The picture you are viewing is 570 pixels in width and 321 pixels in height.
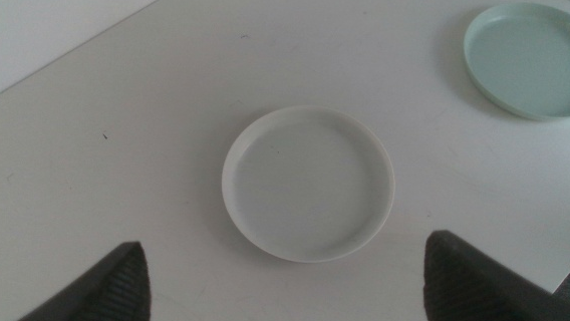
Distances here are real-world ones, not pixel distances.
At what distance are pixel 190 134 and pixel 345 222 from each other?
0.713ft

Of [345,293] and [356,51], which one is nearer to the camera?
[345,293]

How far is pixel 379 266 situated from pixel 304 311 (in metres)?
0.090

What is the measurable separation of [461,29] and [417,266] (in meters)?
0.359

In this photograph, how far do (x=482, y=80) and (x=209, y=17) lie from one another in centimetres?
38.5

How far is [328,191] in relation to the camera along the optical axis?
0.512 meters

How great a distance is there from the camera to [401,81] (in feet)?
1.960

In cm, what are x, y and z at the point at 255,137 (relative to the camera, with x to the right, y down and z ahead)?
(-3.6, -2.7, 54.9)

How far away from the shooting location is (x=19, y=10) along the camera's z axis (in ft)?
1.710

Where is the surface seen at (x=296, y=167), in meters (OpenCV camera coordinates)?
(0.013, 0.008, 0.529)

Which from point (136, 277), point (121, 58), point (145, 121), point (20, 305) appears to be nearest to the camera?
point (136, 277)

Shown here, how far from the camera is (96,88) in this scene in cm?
59.1

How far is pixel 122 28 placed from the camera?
2.114 feet

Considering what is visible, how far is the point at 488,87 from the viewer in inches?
22.74

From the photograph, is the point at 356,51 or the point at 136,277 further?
the point at 356,51

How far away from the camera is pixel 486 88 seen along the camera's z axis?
1.861 feet

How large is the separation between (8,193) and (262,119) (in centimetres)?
30.1

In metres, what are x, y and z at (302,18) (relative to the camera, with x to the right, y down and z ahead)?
(0.026, -0.208, 0.666)

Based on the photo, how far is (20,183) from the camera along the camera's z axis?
1.708ft

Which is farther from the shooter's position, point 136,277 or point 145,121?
point 145,121

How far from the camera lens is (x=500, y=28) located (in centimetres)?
64.0

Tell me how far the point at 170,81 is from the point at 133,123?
78 mm

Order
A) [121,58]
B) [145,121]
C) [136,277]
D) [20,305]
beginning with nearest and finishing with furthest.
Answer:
1. [136,277]
2. [20,305]
3. [145,121]
4. [121,58]
